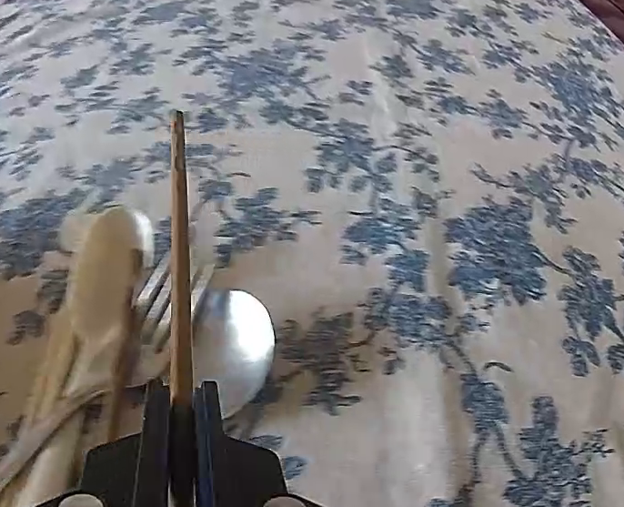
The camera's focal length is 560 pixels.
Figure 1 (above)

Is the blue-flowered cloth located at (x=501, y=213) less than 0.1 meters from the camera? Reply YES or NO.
NO.
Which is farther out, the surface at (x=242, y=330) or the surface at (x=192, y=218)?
The surface at (x=192, y=218).
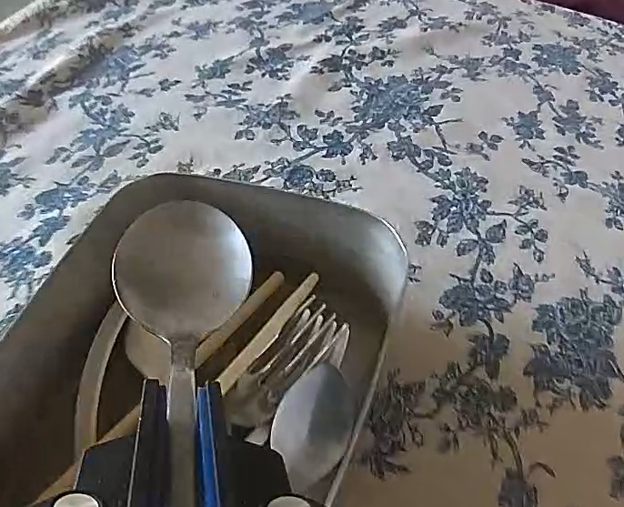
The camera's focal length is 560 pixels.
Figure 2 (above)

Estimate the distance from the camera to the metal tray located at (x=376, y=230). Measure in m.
0.213 meters.
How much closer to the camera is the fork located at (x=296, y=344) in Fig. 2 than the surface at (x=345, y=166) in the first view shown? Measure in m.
0.078 meters.
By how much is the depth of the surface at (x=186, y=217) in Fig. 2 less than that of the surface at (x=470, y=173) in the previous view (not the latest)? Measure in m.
0.121 meters.
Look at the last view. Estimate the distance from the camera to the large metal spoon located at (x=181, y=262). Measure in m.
0.161 meters.
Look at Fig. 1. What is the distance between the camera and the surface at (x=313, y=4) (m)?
0.475 meters.
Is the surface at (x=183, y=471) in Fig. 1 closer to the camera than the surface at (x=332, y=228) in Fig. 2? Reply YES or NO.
YES.
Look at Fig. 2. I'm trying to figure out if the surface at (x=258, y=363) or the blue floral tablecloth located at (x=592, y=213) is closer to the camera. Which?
The surface at (x=258, y=363).
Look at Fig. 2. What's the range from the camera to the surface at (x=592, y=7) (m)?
0.848 meters.
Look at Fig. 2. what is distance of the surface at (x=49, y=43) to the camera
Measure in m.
0.466 meters.
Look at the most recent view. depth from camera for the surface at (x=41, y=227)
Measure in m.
0.286 meters.
